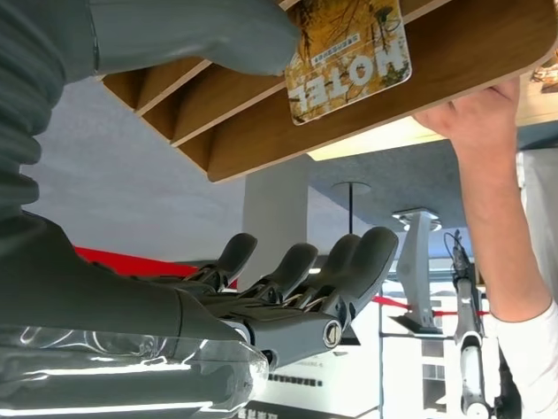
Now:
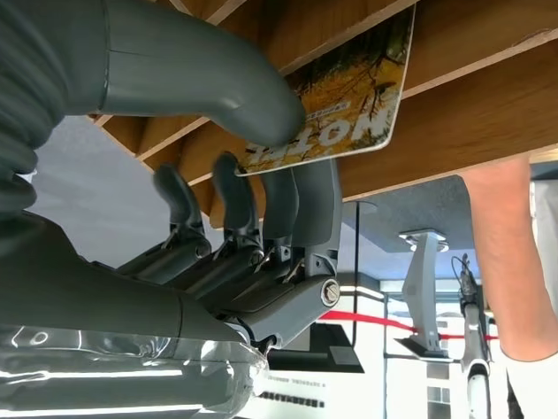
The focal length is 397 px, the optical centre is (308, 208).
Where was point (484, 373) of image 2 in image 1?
[476, 344]
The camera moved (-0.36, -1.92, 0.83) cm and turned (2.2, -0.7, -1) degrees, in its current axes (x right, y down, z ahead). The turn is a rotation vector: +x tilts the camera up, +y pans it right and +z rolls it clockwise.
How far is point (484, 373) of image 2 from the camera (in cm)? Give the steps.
Same point in image 1: (476, 344)
Lens distortion: small
With the camera's turn undone = (476, 344) rotated by (-2.2, 0.7, 1) degrees = (482, 365)
Parallax in y = 365 - 373 = -8 px, too small to triangulate
Depth ≈ 161.7 cm
